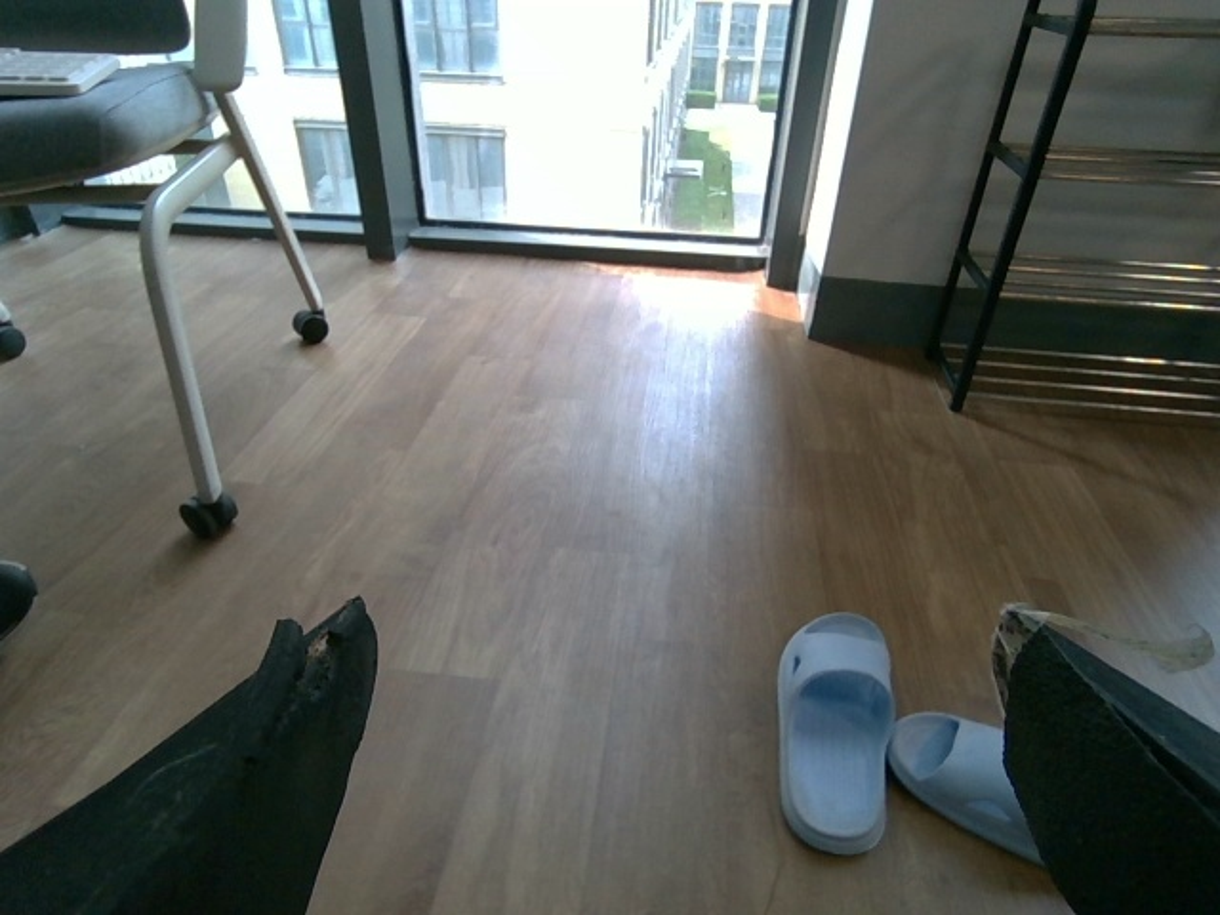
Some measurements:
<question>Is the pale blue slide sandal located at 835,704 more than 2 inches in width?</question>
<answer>Yes</answer>
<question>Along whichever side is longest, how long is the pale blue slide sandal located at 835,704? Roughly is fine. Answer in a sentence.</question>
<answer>The estimate for the length of the pale blue slide sandal located at 835,704 is 8 inches.</answer>
